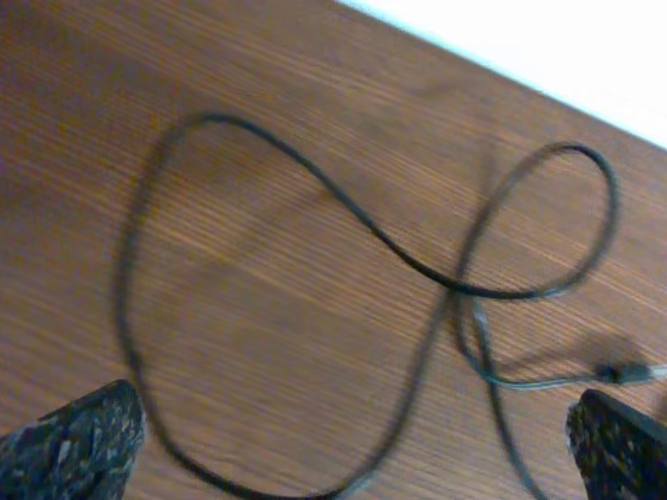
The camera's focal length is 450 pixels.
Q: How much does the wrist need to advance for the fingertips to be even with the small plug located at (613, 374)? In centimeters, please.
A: The small plug located at (613, 374): 9.4 centimeters.
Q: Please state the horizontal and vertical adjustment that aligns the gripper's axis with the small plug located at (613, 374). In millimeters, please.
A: The alignment correction needed for the small plug located at (613, 374) in the gripper frame is 117 millimeters to the right and 73 millimeters down.
